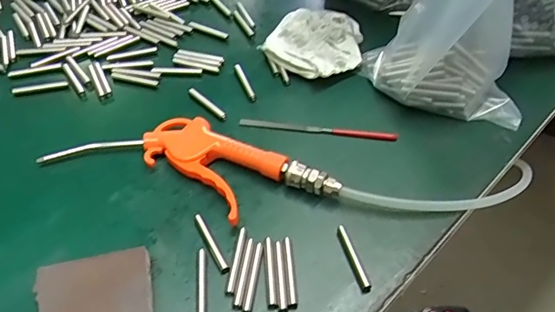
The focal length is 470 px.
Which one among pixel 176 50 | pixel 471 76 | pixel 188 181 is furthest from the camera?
pixel 176 50

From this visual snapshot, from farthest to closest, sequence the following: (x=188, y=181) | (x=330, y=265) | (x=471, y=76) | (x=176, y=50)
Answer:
1. (x=176, y=50)
2. (x=471, y=76)
3. (x=188, y=181)
4. (x=330, y=265)

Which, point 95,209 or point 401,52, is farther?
point 401,52

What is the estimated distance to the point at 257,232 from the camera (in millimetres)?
406

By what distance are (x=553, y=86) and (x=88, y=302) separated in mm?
549

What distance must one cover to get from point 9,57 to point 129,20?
0.149 meters

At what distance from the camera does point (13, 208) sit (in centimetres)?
41.7

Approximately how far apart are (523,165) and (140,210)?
40.8 cm

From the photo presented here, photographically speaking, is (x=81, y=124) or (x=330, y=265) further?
(x=81, y=124)

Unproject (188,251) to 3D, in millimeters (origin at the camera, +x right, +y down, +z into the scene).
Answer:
(-74, 80, 391)

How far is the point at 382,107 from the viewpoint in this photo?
20.19 inches

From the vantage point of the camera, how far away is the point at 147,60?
21.77 inches

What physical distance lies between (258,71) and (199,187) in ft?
0.572

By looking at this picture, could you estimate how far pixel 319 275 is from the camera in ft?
1.251

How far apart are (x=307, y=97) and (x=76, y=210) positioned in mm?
265

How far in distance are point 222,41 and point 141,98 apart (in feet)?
0.434

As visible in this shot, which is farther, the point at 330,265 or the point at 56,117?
the point at 56,117

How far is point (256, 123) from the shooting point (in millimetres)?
485

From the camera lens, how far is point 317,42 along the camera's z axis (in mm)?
553

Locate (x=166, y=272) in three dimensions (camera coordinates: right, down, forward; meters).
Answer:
(-0.091, 0.095, 0.381)

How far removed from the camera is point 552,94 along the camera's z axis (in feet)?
1.870

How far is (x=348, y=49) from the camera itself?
1.786ft

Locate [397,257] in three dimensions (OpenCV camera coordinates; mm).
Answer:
(99, 84, 386)
